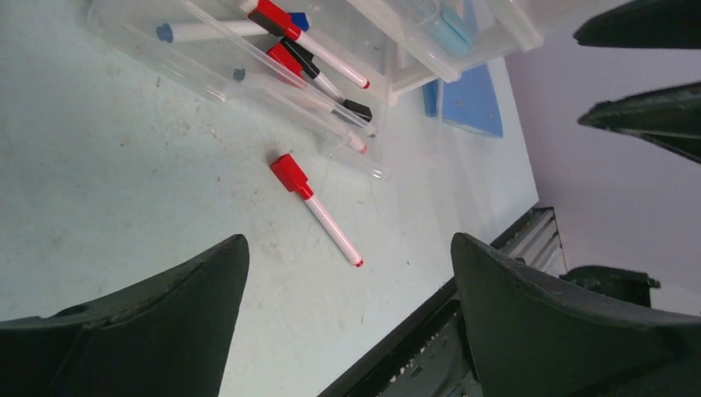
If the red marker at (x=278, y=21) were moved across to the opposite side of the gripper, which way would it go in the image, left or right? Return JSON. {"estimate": "right"}
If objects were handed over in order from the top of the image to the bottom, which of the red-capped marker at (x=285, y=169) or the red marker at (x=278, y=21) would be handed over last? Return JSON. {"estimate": "the red-capped marker"}
